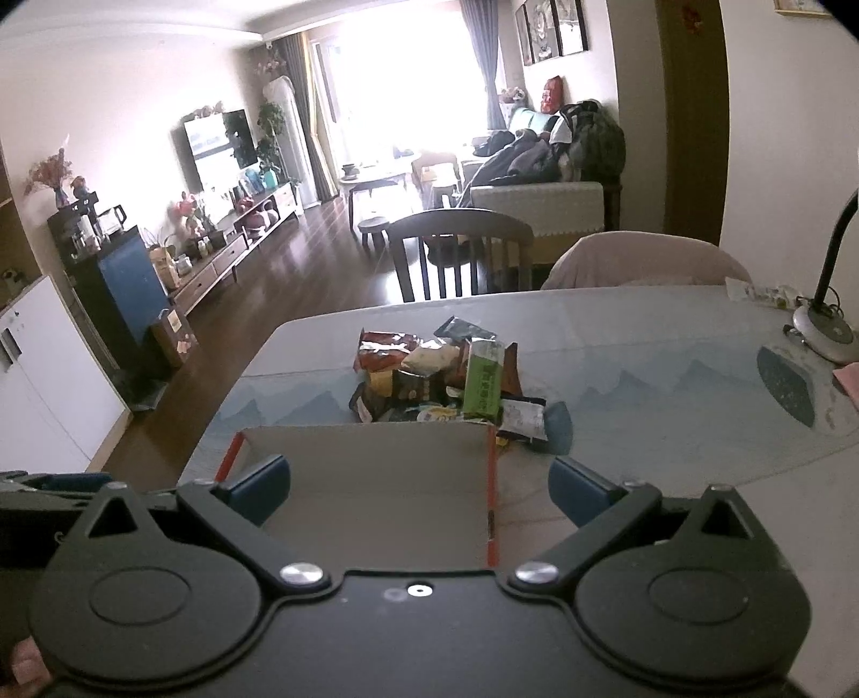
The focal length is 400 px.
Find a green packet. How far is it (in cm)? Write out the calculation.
Pixel: (486, 387)
Endpoints: (466, 378), (501, 382)
Size in the image = √((501 − 466)² + (382 − 378)²) = 35 px
Real size ≈ 4.4 cm
Depth = focal length × real size / size in the image = 400 × 4.4 / 35 = 50.3 cm
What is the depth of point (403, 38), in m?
3.48
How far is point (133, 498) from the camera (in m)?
0.07
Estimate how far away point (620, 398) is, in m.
0.49
